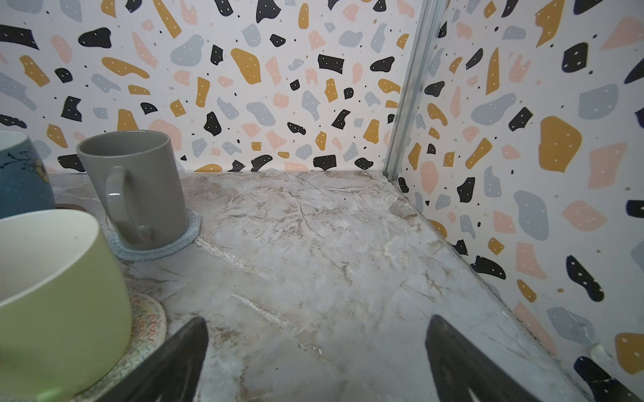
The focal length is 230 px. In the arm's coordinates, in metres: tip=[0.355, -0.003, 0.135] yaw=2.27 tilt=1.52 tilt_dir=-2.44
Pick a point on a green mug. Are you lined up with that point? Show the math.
Green mug: pixel (65, 316)
Going straight down, the gripper lands: below the image
Offset right in the image ≈ -0.142 m
Offset up in the image ≈ 0.022 m
Image right, in the arm's axes = (cos(yaw), sin(yaw)) = (cos(2.27), sin(2.27)) = (-0.644, 0.765)
Image up, in the arm's axes = (-sin(yaw), cos(yaw)) = (-0.765, -0.644)
Move = offset right · image right + offset up · image up = -0.142 · (-0.644, 0.765) + 0.022 · (-0.765, -0.644) = (0.075, -0.123) m
Goal = tip + move = (0.355, -0.003) + (0.075, -0.123) = (0.430, -0.126) m
Distance to move = √(0.075² + (-0.123)²) = 0.144 m
Lined up (within 0.02 m)? 0.144 ≥ 0.02, so no
